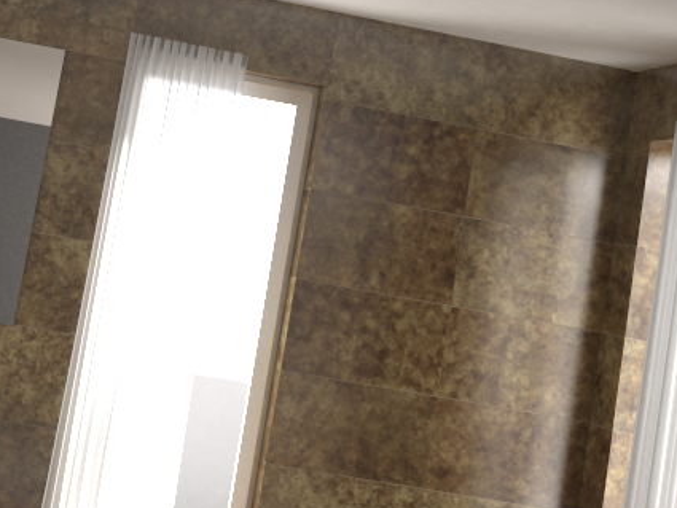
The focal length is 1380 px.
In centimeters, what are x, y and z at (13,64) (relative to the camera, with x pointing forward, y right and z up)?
(517, -125, 72)

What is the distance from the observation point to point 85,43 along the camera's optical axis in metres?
5.24

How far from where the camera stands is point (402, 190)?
5.57 metres

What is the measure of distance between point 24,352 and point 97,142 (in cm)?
85

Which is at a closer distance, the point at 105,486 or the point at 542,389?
the point at 105,486

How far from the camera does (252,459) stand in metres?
5.56

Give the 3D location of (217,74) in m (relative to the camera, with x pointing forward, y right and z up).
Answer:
(5.36, -0.47, 0.70)

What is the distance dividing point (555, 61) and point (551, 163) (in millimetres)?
416

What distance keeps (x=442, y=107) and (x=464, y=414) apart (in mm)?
1213

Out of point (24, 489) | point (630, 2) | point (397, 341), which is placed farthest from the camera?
point (397, 341)

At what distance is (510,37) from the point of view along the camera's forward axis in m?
5.47

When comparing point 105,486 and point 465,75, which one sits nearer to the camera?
point 105,486

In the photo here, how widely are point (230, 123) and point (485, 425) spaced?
1.56m

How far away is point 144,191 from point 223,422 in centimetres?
301

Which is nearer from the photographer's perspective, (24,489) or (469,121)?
(24,489)

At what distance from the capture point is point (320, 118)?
18.0 ft

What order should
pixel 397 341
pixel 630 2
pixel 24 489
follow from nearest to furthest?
pixel 630 2 → pixel 24 489 → pixel 397 341

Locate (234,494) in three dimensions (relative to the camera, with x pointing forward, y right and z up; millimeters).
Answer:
(5553, -414, -927)

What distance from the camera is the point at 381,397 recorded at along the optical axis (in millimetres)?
5580

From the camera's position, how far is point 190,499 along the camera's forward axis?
801 cm

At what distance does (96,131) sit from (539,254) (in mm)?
1845

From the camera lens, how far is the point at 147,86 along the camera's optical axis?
17.3ft

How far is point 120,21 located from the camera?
5270 mm
